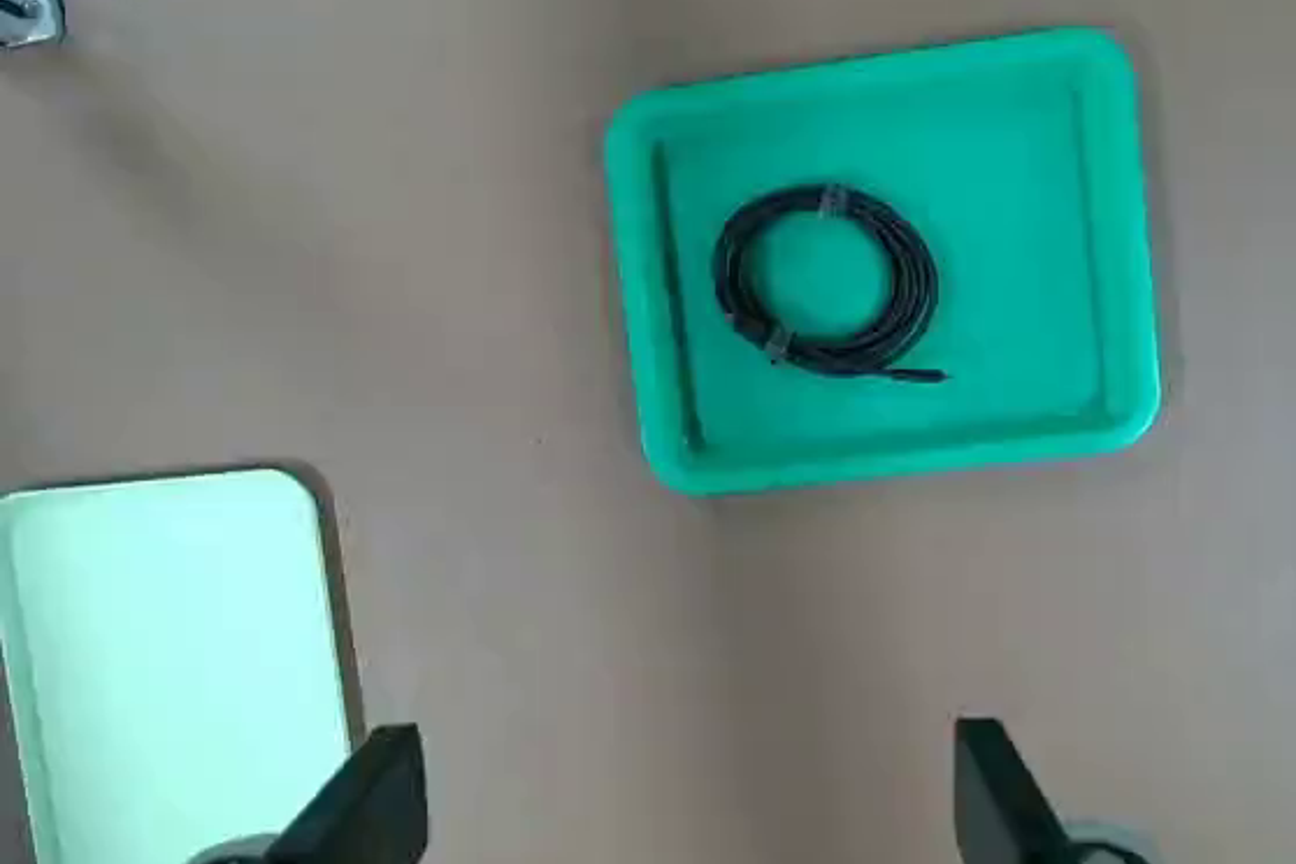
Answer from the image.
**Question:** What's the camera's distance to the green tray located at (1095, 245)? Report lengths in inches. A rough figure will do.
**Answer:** The green tray located at (1095, 245) sits about 23 inches away.

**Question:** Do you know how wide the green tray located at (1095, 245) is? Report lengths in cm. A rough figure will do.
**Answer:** Somewhere near 34 centimetres.

